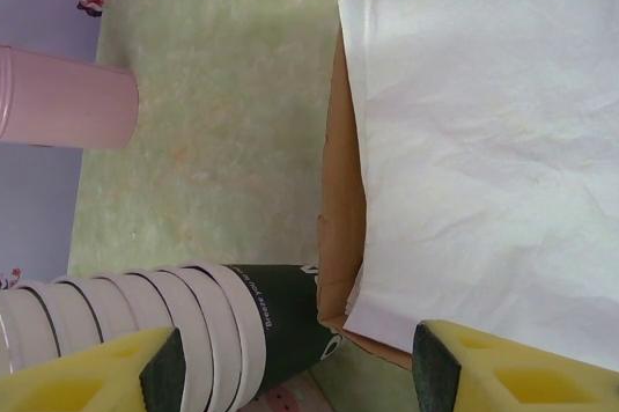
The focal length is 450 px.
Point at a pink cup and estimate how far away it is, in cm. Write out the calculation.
Location: (46, 100)
Edges: (53, 145), (64, 59)
Size in the image = √((64 - 53)² + (145 - 59)²) = 87 px
Actual size ≈ 9.7 cm
Depth = focal length · actual size / size in the image = 450 · 9.7 / 87 = 50.2 cm
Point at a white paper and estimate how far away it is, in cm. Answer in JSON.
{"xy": [507, 82], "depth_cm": 21.6}
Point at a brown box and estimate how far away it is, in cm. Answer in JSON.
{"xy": [341, 221], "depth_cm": 26.5}
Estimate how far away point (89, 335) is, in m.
0.18
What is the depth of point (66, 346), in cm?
16.8
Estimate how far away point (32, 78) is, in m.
0.46
